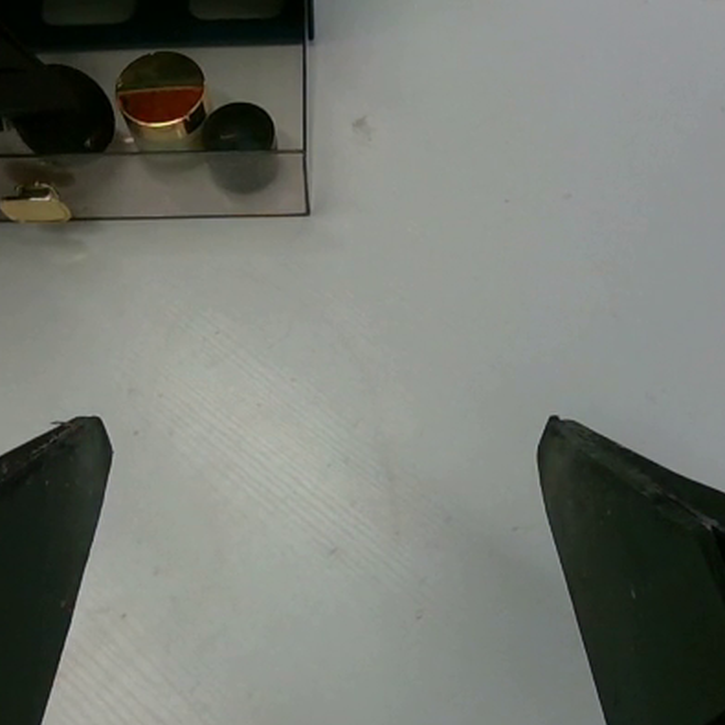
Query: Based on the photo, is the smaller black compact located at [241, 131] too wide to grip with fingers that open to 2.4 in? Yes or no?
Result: no
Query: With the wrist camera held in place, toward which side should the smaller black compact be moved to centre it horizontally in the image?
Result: right
